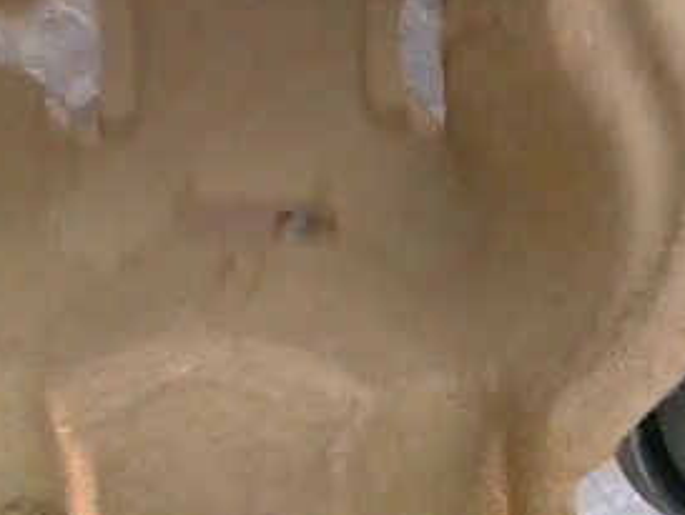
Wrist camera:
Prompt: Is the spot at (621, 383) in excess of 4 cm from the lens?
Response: yes

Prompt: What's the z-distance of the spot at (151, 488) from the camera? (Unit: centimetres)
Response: about 8.8 cm

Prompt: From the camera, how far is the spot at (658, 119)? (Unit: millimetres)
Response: about 86 mm

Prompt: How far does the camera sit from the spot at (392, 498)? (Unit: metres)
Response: about 0.090 m

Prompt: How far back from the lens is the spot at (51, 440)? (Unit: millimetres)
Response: about 90 mm

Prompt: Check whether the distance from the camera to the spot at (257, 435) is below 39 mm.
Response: no

